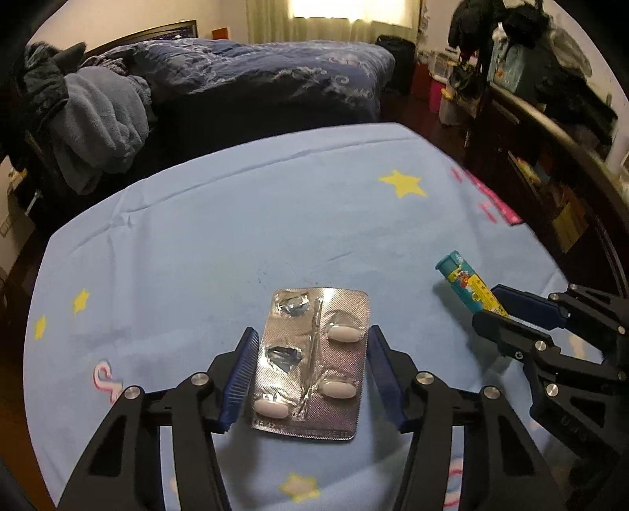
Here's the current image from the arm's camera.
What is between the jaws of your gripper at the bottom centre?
A silver blister pack of white pills is between the jaws.

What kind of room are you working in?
A bedroom

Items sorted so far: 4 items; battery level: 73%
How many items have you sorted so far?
I have sorted 4 items so far.

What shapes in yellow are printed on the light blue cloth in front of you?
The cloth has yellow stars printed on it.

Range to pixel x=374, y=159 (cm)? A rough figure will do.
Around 24 cm.

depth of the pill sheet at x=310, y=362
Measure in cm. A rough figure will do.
Estimated at 11 cm.

